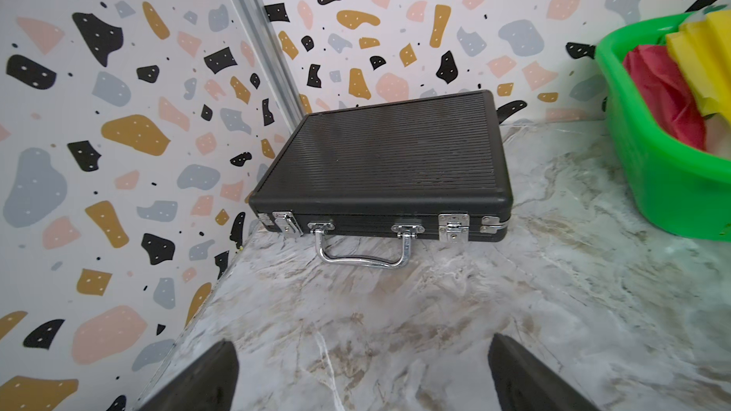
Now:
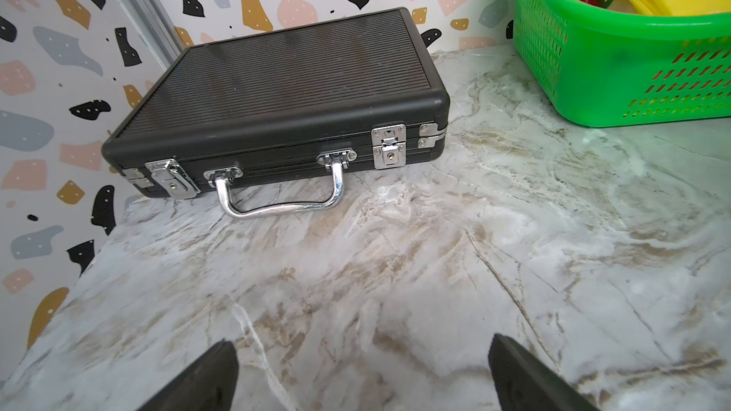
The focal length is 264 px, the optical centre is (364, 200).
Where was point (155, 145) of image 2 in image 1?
[280, 201]
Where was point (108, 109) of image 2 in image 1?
[250, 158]
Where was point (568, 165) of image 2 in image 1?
[640, 274]
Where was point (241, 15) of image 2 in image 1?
[348, 87]
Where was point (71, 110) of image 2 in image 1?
[231, 161]
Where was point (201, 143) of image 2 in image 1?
[310, 204]
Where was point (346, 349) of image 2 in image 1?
[393, 395]
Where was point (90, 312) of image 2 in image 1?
[228, 310]
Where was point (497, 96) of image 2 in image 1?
[576, 182]
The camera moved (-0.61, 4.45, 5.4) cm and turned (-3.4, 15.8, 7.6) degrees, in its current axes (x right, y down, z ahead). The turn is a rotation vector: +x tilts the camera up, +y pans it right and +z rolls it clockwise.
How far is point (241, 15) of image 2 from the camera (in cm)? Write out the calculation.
In image 1: (348, 87)
Lens distortion: small, but non-square pixels can throw off triangulation
Estimated depth ~ 37.0 cm
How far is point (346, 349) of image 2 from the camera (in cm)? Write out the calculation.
In image 1: (393, 395)
Lens distortion: small, but non-square pixels can throw off triangulation
Estimated depth ~ 16.2 cm
